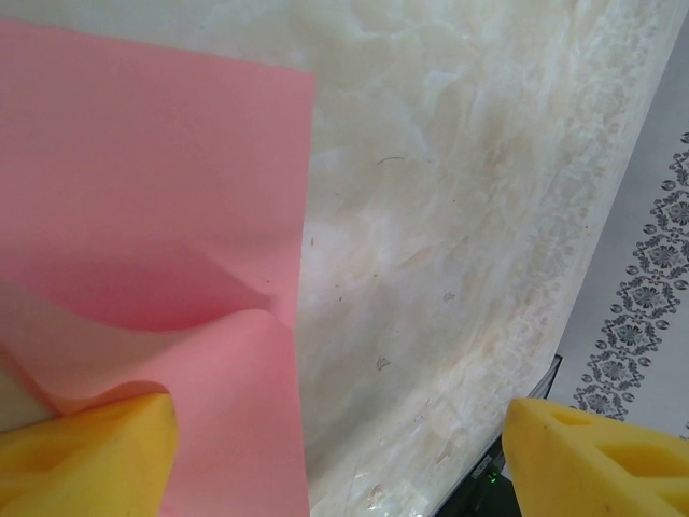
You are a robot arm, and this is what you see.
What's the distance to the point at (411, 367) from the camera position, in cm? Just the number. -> 20.4
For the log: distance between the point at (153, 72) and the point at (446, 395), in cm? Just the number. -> 24.4
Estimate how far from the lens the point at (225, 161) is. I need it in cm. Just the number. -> 8.4
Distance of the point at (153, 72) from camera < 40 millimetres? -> no
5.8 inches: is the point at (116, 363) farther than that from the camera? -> no
